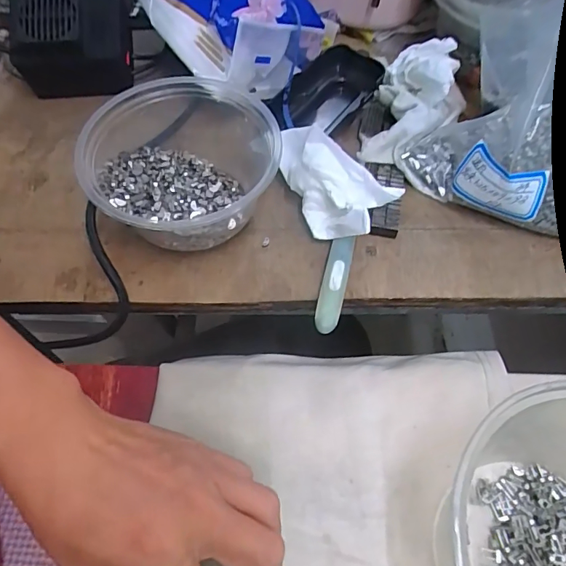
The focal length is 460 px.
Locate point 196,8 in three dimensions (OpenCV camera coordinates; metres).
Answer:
(-0.061, -0.194, 0.326)

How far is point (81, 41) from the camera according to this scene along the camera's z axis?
317 millimetres

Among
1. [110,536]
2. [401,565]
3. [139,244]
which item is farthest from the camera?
[139,244]

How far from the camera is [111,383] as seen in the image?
29.4cm

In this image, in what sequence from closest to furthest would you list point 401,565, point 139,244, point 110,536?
point 110,536
point 401,565
point 139,244

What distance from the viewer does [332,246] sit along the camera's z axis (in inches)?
11.44

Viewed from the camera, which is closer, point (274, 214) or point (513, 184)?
point (513, 184)

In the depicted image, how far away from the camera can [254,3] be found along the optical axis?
293 millimetres

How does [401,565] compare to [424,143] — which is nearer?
[401,565]

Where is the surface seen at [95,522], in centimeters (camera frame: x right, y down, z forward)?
(-7.4, 9.5, 18.2)

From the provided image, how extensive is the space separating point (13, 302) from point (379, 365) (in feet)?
0.76

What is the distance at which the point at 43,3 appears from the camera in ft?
1.01

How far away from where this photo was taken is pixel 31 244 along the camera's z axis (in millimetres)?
299

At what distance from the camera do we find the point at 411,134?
1.007 ft

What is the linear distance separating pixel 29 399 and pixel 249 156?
21.1 cm

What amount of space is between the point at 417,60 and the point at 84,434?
0.992 ft

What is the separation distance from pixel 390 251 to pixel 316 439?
12.5 cm

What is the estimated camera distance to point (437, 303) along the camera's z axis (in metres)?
0.29

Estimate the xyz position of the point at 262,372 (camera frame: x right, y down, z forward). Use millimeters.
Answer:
(-13, 56, 292)

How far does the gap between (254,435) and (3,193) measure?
23.8 cm

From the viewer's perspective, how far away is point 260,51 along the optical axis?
0.30 m

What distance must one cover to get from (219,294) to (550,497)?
220 millimetres
